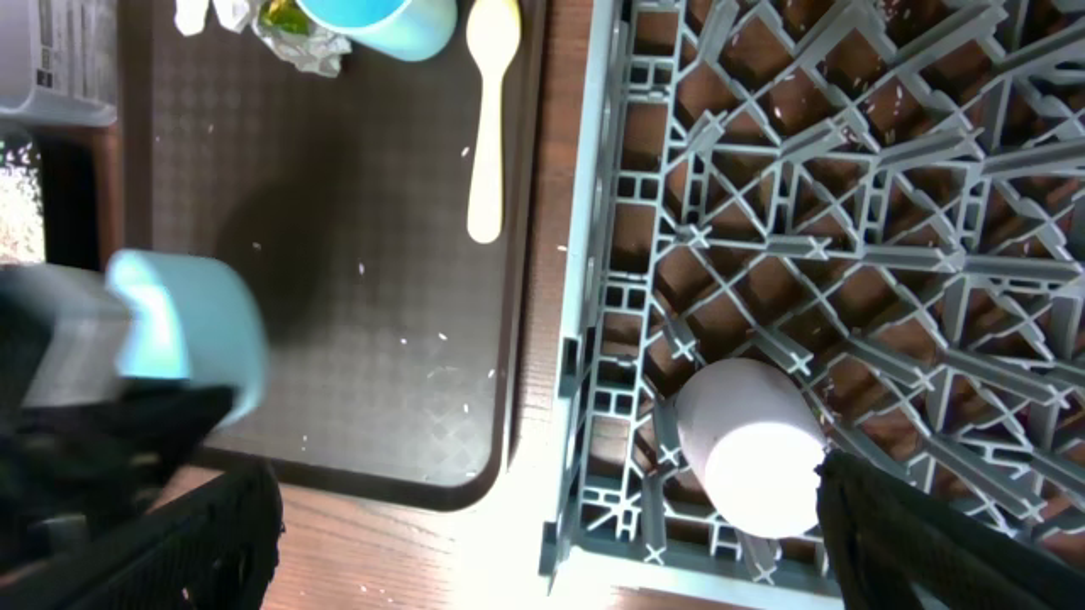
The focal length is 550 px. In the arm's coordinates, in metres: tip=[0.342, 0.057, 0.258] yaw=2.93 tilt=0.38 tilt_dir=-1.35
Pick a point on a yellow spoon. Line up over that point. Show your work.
Yellow spoon: pixel (484, 221)
Where the gripper would land: (606, 324)
Gap right in the image ≈ -0.080 m
Gap up in the image ≈ 0.065 m
Image right, in the arm's axes = (cos(yaw), sin(yaw)) = (cos(2.93), sin(2.93)) = (-0.978, 0.210)
Image up, in the arm's axes = (-sin(yaw), cos(yaw)) = (-0.210, -0.978)
Move = gap right × image right + gap up × image up = -0.080 × (-0.978, 0.210) + 0.065 × (-0.210, -0.978) = (0.065, -0.080) m
Goal = tip + move = (0.342, 0.057) + (0.065, -0.080) = (0.407, -0.023) m
Length of the move = √(0.065² + (-0.080)²) = 0.103 m
Lined up before the move (within 0.02 m)? 0.103 ≥ 0.02, so no
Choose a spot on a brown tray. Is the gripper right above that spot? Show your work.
Brown tray: pixel (299, 170)
Where the gripper would land: (606, 324)
Gap right in the image ≈ -0.214 m
Gap up in the image ≈ 0.100 m
Image right, in the arm's axes = (cos(yaw), sin(yaw)) = (cos(2.93), sin(2.93)) = (-0.978, 0.210)
Image up, in the arm's axes = (-sin(yaw), cos(yaw)) = (-0.210, -0.978)
Move = gap right × image right + gap up × image up = -0.214 × (-0.978, 0.210) + 0.100 × (-0.210, -0.978) = (0.188, -0.143) m
Goal = tip + move = (0.342, 0.057) + (0.188, -0.143) = (0.530, -0.086) m
Length of the move = √(0.188² + (-0.143)²) = 0.236 m
Lined up (within 0.02 m)? 0.236 ≥ 0.02, so no
